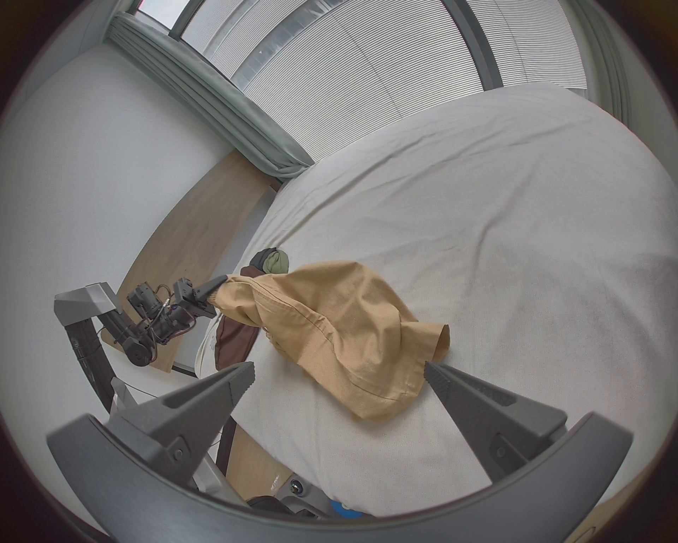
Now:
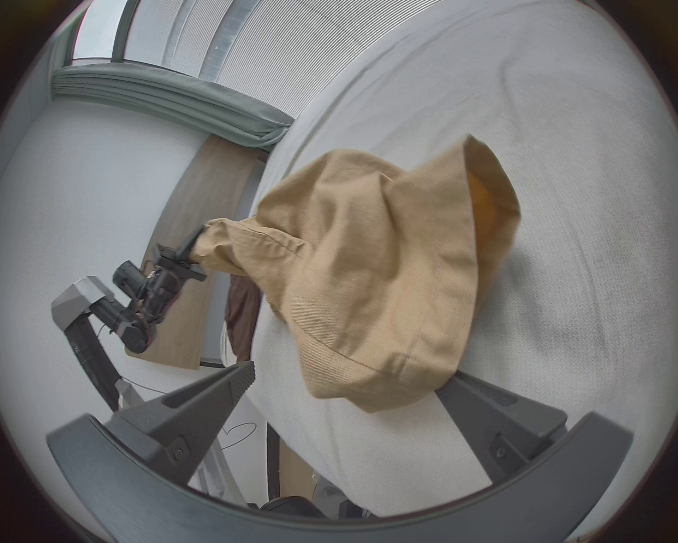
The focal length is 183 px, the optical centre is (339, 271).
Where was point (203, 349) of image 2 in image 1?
[178, 355]
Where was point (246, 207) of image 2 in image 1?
[249, 231]
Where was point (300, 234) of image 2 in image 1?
[318, 308]
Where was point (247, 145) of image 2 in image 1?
[265, 171]
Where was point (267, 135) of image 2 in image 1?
[285, 169]
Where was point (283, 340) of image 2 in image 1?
[281, 373]
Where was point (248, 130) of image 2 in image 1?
[270, 158]
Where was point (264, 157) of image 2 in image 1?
[276, 186]
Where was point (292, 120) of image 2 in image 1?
[312, 162]
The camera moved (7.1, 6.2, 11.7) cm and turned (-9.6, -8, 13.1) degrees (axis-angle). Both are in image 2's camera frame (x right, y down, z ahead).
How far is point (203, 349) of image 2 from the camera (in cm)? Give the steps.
In image 1: (178, 355)
Lens distortion: too large to triangulate
Estimated depth: about 72.7 cm
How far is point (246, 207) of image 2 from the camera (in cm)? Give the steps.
In image 1: (249, 231)
Lens distortion: too large to triangulate
Estimated depth: about 103.7 cm
